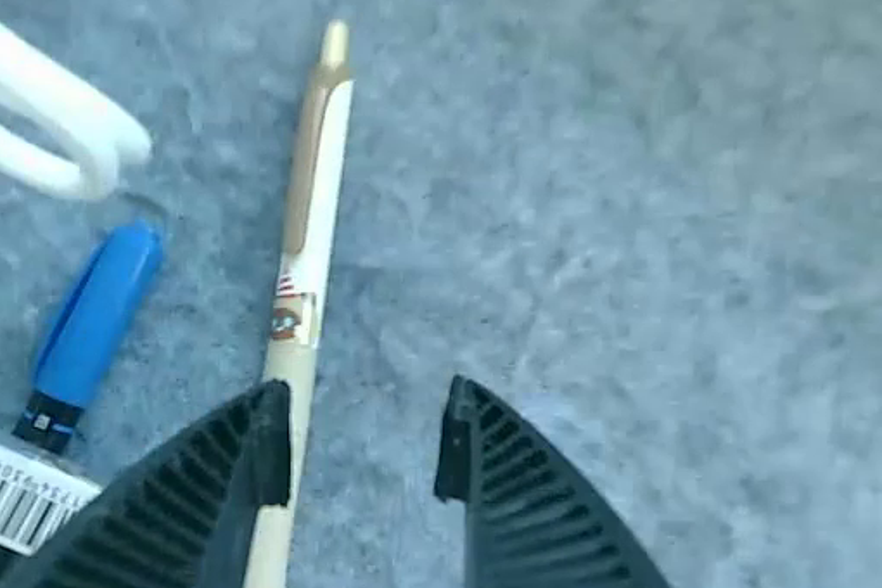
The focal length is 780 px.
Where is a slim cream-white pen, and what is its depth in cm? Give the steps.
Position in the image: (322, 128)
Edges: (269, 342), (317, 349)
Size in pixels = √((317 - 269)² + (349 - 342)²) = 49 px
True size ≈ 1.0 cm
Distance = focal length × true size / size in pixels = 780 × 1.0 / 49 = 15.9 cm
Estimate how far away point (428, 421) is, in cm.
17.0
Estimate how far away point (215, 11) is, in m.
0.19
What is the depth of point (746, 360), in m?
0.18
